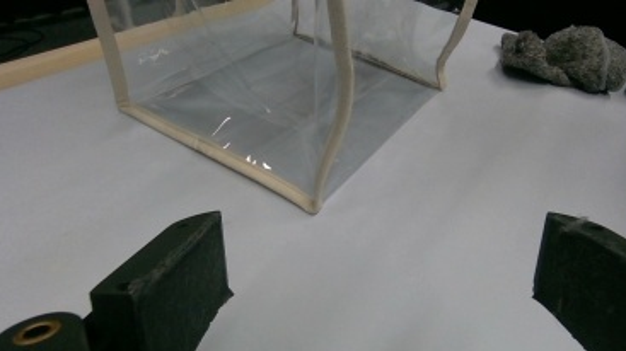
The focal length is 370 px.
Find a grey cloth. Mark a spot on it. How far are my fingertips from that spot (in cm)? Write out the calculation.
Where the fingertips would meet: pixel (379, 229), depth ≈ 11.4 cm
Grey cloth: pixel (577, 58), depth ≈ 45.4 cm
Ahead = object depth - fingertip depth = 45.4 - 11.4 = 34.0 cm
Right of the fingertips ≈ 27.4 cm
Down from the fingertips ≈ -18.8 cm
Distance = √(ahead² + right² + down²) = √(34.0² + 27.4² + (-18.8)²) = 47.5 cm
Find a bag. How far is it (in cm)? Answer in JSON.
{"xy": [280, 82], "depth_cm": 38.6}
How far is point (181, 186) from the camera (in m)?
0.271
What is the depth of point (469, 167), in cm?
33.0
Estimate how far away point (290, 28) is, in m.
0.479
